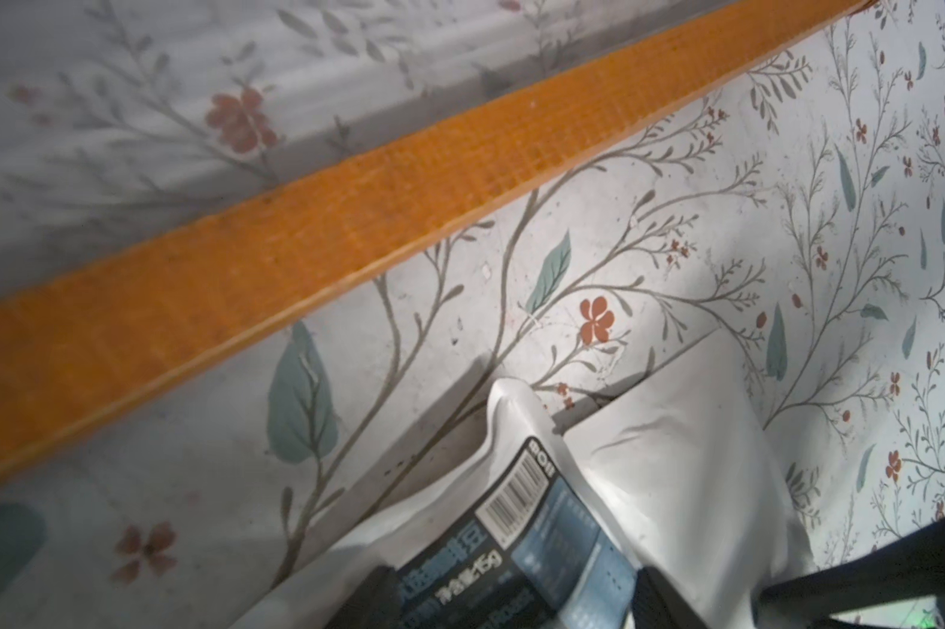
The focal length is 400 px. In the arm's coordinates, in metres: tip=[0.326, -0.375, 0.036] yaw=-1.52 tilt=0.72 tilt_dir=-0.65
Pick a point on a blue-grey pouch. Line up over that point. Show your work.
Blue-grey pouch: at (567, 541)
Spot straight below the gripper: (503, 578)
Error right in the picture ≈ 0.020 m
Error up in the picture ≈ 0.005 m
Picture right, in the arm's axes = (cos(yaw), sin(yaw)) = (cos(-1.52), sin(-1.52)) = (0.051, -0.999)
Picture up, in the arm's axes = (-sin(yaw), cos(yaw)) = (0.999, 0.051)
Move = error right × picture right + error up × picture up = 0.020 × (0.051, -0.999) + 0.005 × (0.999, 0.051) = (0.006, -0.020) m
New position = tip + move = (0.326, -0.375) + (0.006, -0.020) = (0.332, -0.395) m
Distance to move = √(0.006² + (-0.020)²) = 0.021 m
Lined up to begin with (within 0.02 m)? 0.021 ≥ 0.02, so no
